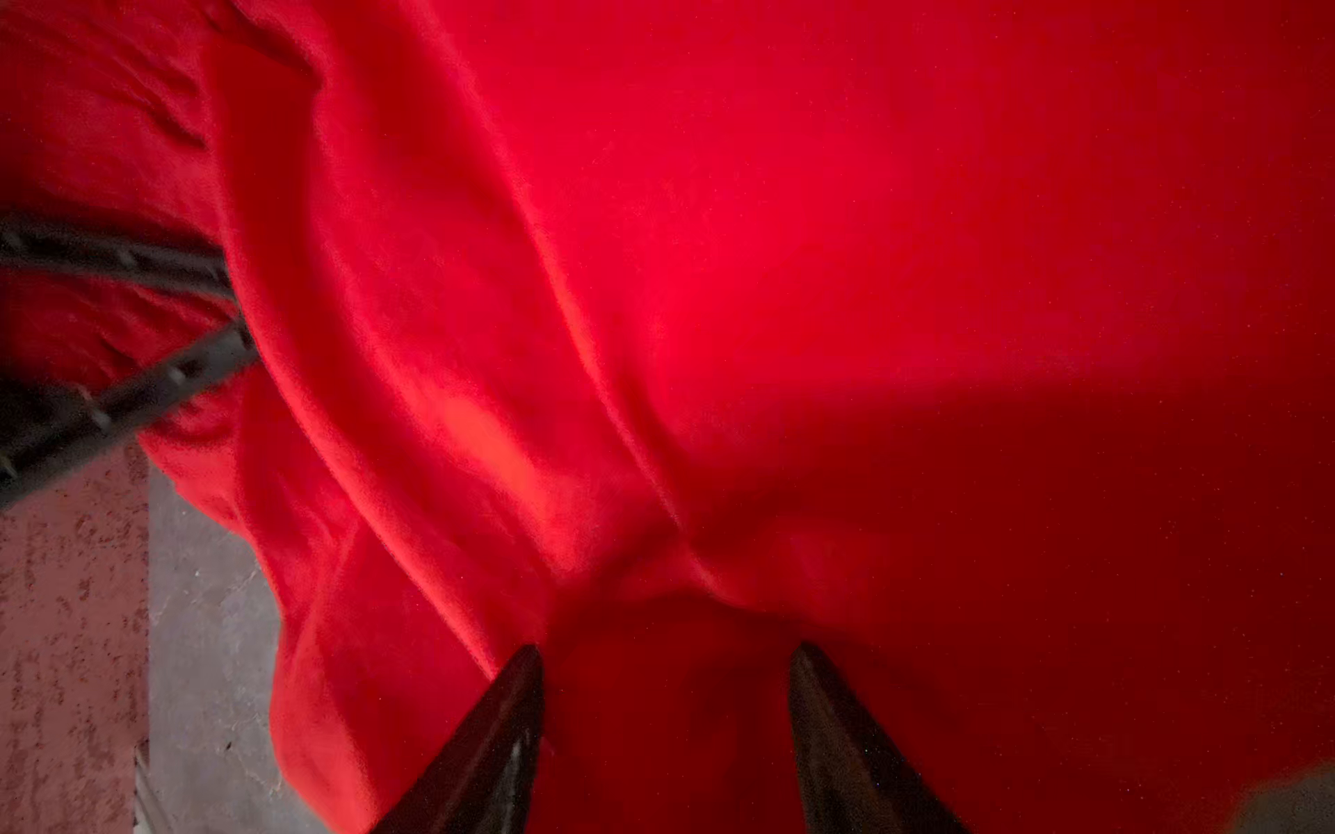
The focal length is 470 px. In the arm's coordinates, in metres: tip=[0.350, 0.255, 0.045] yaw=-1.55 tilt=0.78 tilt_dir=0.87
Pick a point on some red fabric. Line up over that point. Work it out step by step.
Red fabric: at (767, 325)
Where the gripper would land: (713, 629)
Error right in the image ~ 0.022 m
Error up in the image ~ 0.064 m
Image right, in the arm's axes = (cos(yaw), sin(yaw)) = (cos(-1.55), sin(-1.55)) = (0.021, -1.000)
Image up, in the arm's axes = (-sin(yaw), cos(yaw)) = (1.000, 0.021)
Move = error right * image right + error up * image up = 0.022 * (0.021, -1.000) + 0.064 * (1.000, 0.021) = (0.064, -0.021) m
Target = tip + move = (0.350, 0.255) + (0.064, -0.021) = (0.414, 0.234) m
Distance to move = sqrt(0.064**2 + (-0.021)**2) = 0.067 m
Lined up already (within 0.02 m)? 0.067 >= 0.02, so no
